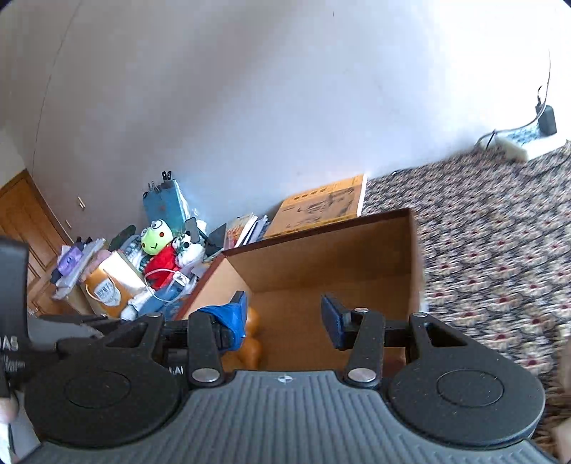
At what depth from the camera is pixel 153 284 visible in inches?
29.75

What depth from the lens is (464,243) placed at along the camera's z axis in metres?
0.318

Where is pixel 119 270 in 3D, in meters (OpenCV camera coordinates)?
(-0.549, 0.124, 0.742)

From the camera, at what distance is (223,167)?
784 mm

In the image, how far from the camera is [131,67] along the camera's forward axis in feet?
2.174

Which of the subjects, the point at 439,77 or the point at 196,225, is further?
the point at 196,225

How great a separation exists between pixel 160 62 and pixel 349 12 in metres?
0.568

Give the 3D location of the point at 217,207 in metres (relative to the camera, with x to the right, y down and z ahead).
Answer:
(-0.235, -0.085, 0.888)

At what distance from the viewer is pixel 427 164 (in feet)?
1.823

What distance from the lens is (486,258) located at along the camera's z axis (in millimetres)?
274

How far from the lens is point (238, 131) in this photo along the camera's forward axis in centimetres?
69.4

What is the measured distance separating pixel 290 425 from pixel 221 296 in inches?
15.31

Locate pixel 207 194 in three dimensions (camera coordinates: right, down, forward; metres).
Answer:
(-0.264, -0.130, 0.866)

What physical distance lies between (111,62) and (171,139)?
1.415ft

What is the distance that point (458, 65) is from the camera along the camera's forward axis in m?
0.392

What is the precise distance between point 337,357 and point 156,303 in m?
0.569

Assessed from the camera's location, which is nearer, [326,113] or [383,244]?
[383,244]

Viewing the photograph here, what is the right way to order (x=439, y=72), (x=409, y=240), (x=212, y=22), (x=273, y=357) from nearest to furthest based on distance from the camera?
(x=409, y=240), (x=273, y=357), (x=439, y=72), (x=212, y=22)

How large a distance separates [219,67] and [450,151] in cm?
62.5

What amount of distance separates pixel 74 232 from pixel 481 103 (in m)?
2.439

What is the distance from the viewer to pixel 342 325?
9.1cm

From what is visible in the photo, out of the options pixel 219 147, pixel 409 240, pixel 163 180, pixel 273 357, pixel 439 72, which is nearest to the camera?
pixel 409 240
